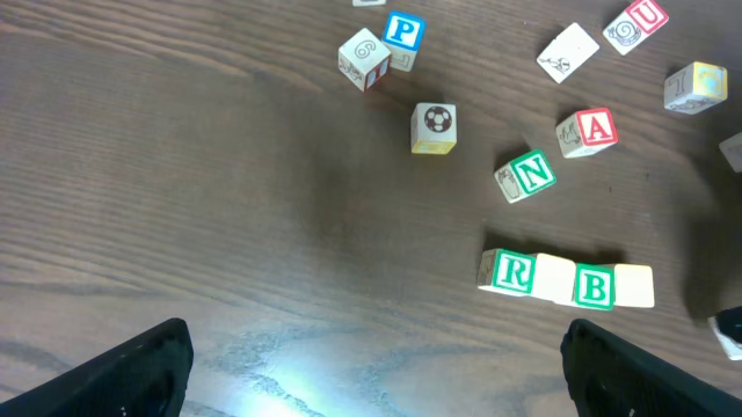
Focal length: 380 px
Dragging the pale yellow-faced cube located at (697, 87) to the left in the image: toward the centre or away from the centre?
Toward the centre
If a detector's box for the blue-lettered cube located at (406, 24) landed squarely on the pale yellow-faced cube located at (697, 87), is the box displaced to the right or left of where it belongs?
Right
